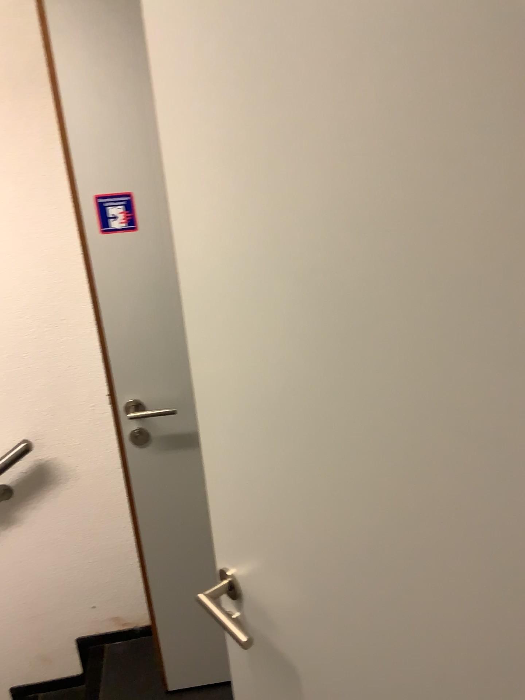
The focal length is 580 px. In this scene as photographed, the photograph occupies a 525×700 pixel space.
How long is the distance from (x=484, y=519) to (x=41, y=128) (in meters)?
1.47

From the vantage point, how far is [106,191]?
1371mm

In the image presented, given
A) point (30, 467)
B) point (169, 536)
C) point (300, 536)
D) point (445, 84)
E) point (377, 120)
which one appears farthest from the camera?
point (30, 467)

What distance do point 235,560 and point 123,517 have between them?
121cm

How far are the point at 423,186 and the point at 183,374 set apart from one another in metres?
1.19

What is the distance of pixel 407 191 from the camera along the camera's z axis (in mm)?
457

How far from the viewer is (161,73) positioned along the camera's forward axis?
692 millimetres

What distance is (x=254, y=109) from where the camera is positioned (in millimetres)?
577

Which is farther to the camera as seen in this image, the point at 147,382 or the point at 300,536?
the point at 147,382

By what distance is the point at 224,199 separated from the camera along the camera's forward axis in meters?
0.64

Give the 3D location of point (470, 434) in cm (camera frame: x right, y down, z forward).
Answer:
(17, 7, 47)

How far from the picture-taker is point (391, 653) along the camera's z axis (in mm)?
625

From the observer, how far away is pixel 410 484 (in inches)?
21.3

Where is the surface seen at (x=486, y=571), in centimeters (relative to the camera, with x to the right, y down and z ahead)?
(19, 20, 50)

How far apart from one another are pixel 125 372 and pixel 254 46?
1.10 m

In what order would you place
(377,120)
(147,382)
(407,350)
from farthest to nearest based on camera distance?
(147,382), (407,350), (377,120)

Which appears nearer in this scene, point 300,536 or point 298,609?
point 300,536

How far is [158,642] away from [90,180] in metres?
1.40

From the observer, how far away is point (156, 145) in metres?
1.37

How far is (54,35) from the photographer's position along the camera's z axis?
126 cm

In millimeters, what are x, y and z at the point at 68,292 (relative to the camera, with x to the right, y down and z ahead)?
(-564, -146, 1701)

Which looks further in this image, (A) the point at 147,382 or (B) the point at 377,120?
(A) the point at 147,382

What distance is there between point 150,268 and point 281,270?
0.91 meters
